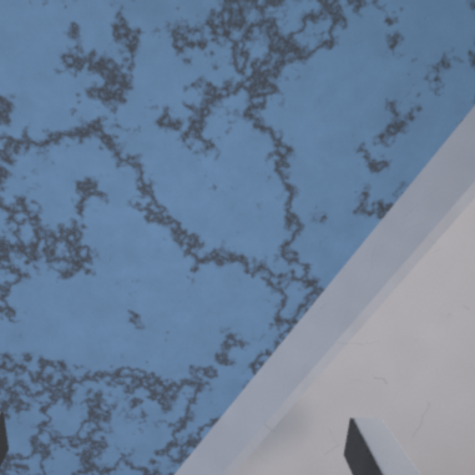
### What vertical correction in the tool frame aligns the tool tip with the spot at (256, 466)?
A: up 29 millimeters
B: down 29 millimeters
B: down 29 millimeters

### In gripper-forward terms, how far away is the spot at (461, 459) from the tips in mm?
15 millimeters

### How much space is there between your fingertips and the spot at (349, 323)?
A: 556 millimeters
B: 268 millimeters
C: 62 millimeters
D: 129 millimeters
C: 62 millimeters

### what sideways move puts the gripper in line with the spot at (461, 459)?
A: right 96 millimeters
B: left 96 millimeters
A: right 96 millimeters

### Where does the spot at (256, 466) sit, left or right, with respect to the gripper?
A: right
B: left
A: right

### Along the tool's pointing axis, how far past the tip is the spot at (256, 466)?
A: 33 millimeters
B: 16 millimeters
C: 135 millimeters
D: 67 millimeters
B: 16 millimeters

